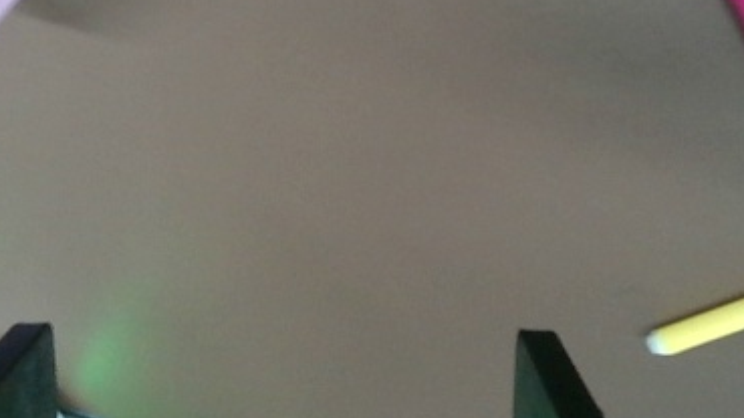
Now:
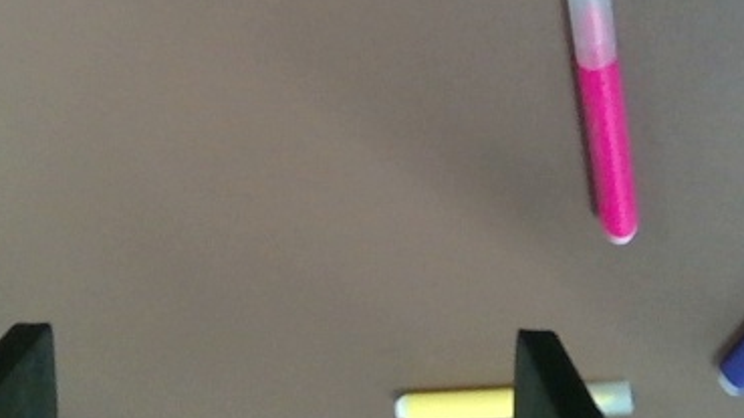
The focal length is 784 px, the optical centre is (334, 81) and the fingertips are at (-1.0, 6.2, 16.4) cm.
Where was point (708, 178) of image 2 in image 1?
out of view
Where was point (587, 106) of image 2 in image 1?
out of view
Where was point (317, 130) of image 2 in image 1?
[499, 106]
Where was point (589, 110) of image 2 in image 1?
[738, 1]
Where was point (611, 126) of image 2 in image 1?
out of view
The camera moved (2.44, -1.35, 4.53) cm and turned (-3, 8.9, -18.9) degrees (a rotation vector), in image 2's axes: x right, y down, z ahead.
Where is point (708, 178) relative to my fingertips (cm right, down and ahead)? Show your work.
In image 1: out of view, so can't triangulate
Depth by eye ≈ 32.9 cm
Right of the camera = (x - centre x) * depth / focal length = (708 - 334) * 32.9 / 784 = 15.7 cm
Down from the camera = (y - centre y) * depth / focal length = (178 - 81) * 32.9 / 784 = 4.1 cm
From the fingertips = (right, down, depth) - fingertips = (15.7, 4.1, 32.9) - (-1.0, 6.2, 16.4) = (16.7, -2.1, 16.5) cm
If I closed now, would that point be between the fingertips? no
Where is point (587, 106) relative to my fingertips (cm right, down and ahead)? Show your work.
In image 1: out of view, so can't triangulate
Depth by eye ≈ 31.2 cm
Right of the camera = (x - centre x) * depth / focal length = (587 - 334) * 31.2 / 784 = 10.1 cm
Down from the camera = (y - centre y) * depth / focal length = (106 - 81) * 31.2 / 784 = 1.0 cm
From the fingertips = (right, down, depth) - fingertips = (10.1, 1.0, 31.2) - (-1.0, 6.2, 16.4) = (11.1, -5.2, 14.8) cm
If I closed now, would that point be between the fingertips? no
